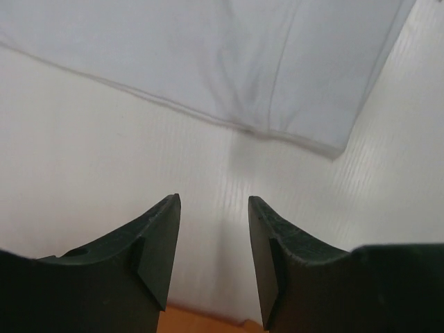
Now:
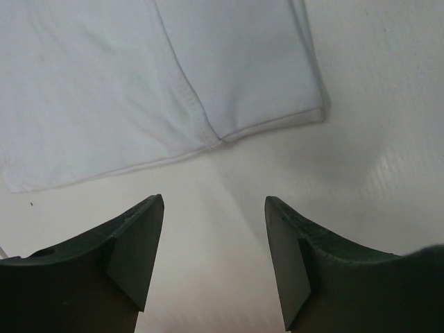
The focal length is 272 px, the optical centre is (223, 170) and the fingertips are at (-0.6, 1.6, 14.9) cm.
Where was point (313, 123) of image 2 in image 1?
[326, 156]
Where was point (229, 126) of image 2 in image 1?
[281, 126]
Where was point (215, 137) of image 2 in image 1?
[266, 126]
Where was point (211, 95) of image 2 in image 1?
[285, 99]
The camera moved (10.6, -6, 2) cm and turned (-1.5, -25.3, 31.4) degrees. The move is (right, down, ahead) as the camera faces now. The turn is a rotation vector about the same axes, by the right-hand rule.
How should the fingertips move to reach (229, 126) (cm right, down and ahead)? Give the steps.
Match in image 1: (281, 126)
Lens distortion: small
Without the rotation = (281, 126) rotated by (1.5, 25.3, -31.4) degrees = (379, 44)
Shift in x = 379 - 229 = 150 px
Pixels from centre = 379 - 223 = 156 px
Depth = (focal length × move right - pixels from centre × move ahead) / shift = (272 × 10.6 - 156 × 2) / 150 = (2883.2 - 312) / 150 = 2571.2 / 150 = 17.1 cm
Right of the camera = (x - centre x) × depth / focal length = (229 - 223) × 17.1 / 272 = 0.4 cm
Down from the camera = (y - centre y) × depth / focal length = (126 - 170) × 17.1 / 272 = -2.8 cm
From the fingertips = (right, down, depth) - fingertips = (0.4, -2.8, 17.1) - (-0.6, 1.6, 14.9) = (1.0, -4.4, 2.2) cm
Is that point where the fingertips would close? no
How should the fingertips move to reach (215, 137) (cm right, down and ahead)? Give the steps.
Match in image 1: (266, 126)
Lens distortion: small
Without the rotation = (266, 126) rotated by (1.5, 25.3, -31.4) degrees = (362, 56)
Shift in x = 362 - 215 = 147 px
Pixels from centre = 362 - 223 = 139 px
Depth = (focal length × move right - pixels from centre × move ahead) / shift = (272 × 10.6 - 139 × 2) / 147 = (2883.2 - 278) / 147 = 2605.2 / 147 = 17.7 cm
Right of the camera = (x - centre x) × depth / focal length = (215 - 223) × 17.7 / 272 = -0.5 cm
Down from the camera = (y - centre y) × depth / focal length = (137 - 170) × 17.7 / 272 = -2.1 cm
From the fingertips = (right, down, depth) - fingertips = (-0.5, -2.1, 17.7) - (-0.6, 1.6, 14.9) = (0.1, -3.7, 2.8) cm
Is that point where the fingertips would close? no
